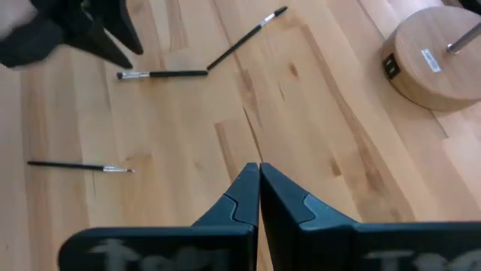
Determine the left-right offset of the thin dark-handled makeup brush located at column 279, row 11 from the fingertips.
5.2cm right
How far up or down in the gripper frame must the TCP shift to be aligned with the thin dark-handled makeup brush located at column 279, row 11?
9.9cm up
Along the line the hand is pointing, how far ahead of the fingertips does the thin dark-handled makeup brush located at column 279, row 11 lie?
about 31.9cm
